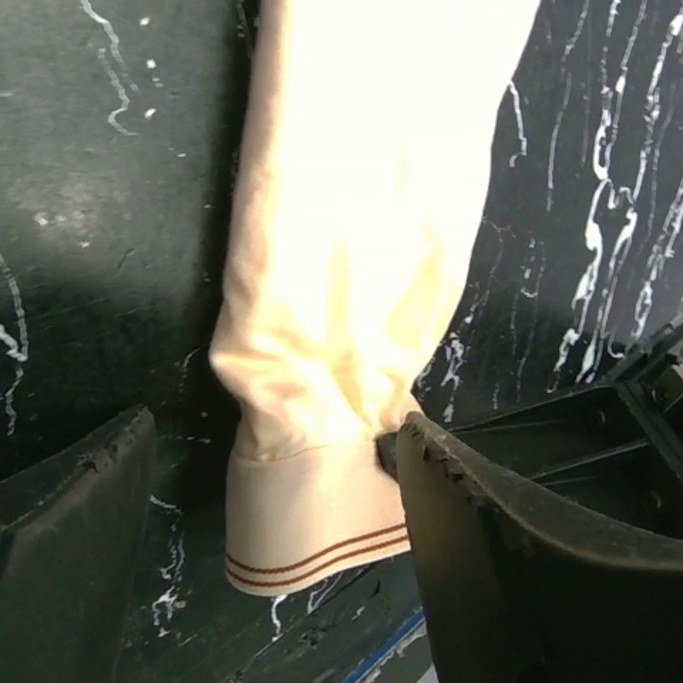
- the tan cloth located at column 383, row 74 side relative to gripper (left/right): right
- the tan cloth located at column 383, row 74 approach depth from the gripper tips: 6.3 cm
